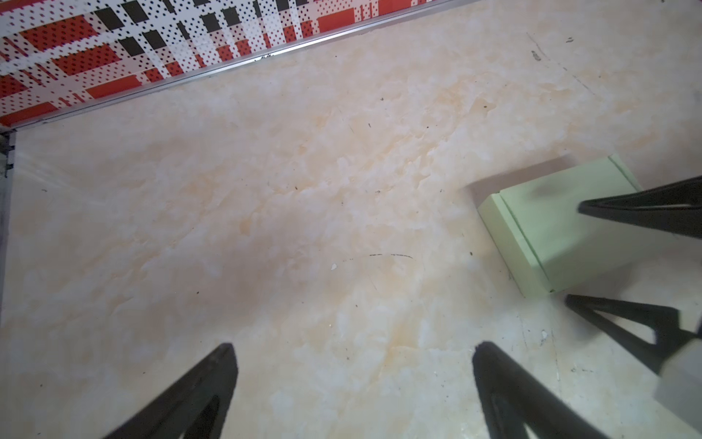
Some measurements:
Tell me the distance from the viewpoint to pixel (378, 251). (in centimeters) 27.6 centimeters
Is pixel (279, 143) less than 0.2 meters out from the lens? no
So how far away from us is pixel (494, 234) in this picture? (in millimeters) 279 millimeters
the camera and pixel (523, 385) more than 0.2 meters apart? no
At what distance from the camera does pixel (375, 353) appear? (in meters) 0.241 meters
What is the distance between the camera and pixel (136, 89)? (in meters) 0.377 meters
